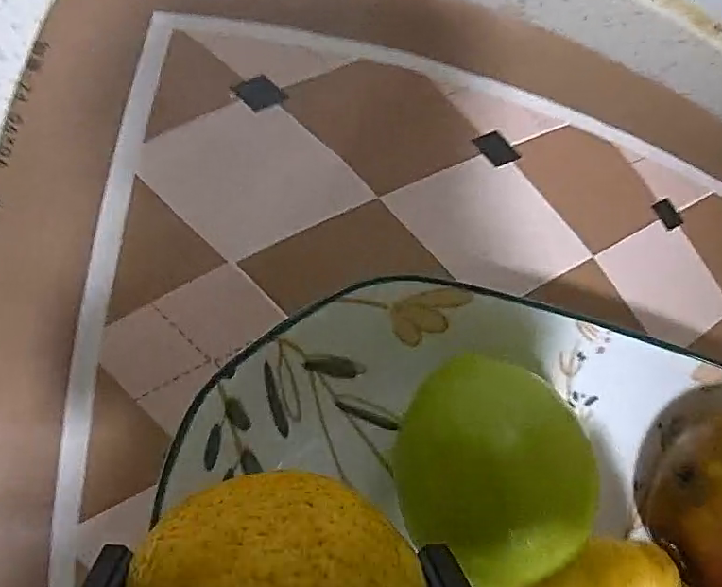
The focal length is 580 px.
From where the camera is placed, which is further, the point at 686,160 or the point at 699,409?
the point at 686,160

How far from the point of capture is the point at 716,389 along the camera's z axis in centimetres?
18.3

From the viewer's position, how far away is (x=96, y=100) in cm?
17.0

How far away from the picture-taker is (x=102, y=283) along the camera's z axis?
161 mm

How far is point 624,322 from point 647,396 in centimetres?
3.2

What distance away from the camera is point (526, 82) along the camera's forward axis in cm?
21.0

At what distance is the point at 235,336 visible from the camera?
167mm

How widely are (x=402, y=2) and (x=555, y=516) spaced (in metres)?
0.182

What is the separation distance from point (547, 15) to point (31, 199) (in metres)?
0.200

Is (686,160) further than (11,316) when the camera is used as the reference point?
Yes

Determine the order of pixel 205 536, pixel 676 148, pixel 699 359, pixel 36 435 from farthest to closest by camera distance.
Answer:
1. pixel 676 148
2. pixel 699 359
3. pixel 36 435
4. pixel 205 536

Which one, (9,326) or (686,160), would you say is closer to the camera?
(9,326)

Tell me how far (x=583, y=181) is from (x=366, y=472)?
0.136 m

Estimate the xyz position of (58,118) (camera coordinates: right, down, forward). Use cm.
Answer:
(-9.5, -6.1, 16.5)

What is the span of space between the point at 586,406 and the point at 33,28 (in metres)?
0.231

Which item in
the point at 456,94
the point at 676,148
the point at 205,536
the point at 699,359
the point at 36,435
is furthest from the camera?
the point at 676,148

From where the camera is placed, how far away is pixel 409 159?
7.54 inches

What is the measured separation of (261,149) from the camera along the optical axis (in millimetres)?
180

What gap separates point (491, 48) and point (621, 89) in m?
0.062

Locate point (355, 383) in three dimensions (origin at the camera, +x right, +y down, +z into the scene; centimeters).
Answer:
(-0.1, 2.5, 16.2)

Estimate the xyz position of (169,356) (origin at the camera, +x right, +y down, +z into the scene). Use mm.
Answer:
(-56, 18, 162)

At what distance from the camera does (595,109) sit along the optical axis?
0.217 m

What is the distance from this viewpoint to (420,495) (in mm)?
133
